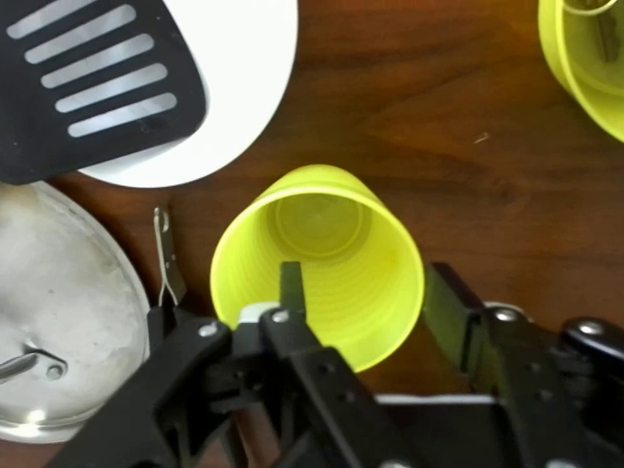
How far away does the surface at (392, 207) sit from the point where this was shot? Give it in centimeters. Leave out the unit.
24.5
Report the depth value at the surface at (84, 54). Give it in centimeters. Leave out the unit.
19.3
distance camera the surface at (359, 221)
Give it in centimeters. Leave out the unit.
23.9
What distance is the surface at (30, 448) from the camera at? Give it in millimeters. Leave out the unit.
322
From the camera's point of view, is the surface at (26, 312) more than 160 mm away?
yes
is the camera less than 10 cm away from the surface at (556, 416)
yes
